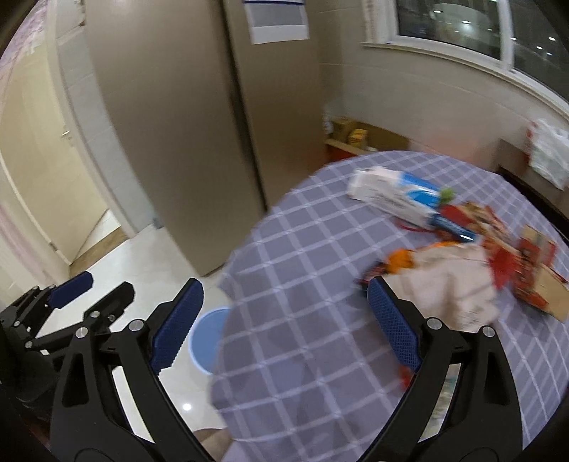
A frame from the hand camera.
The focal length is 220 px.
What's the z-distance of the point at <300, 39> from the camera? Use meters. approximately 0.688 meters
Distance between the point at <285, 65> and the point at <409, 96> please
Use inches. approximately 27.2 inches
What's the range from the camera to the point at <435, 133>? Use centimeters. approximately 90.5 centimeters
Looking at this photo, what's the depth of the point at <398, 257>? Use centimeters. approximately 17.8 centimeters
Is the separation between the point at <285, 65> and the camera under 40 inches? yep
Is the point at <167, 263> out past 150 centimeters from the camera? nope
